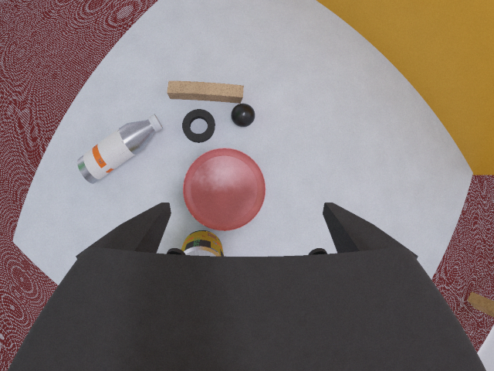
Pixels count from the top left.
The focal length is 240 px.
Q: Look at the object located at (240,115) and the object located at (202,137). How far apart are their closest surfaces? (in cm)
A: 3 centimeters.
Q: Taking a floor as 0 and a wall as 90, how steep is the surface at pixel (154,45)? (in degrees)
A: 0°.
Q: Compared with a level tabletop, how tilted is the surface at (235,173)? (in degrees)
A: 0°.
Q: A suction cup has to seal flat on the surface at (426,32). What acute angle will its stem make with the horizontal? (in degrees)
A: 0°.
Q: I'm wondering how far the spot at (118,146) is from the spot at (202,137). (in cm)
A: 14 centimeters.
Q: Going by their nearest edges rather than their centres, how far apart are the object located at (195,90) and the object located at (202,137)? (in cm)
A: 2 centimeters.
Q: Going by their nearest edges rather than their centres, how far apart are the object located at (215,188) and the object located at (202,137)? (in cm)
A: 2 centimeters.
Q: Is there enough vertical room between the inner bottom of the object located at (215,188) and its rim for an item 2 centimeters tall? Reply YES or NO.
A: NO.
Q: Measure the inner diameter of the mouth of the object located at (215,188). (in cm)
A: 14 centimeters.
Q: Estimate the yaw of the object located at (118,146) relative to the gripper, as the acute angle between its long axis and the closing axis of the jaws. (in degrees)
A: 31°.
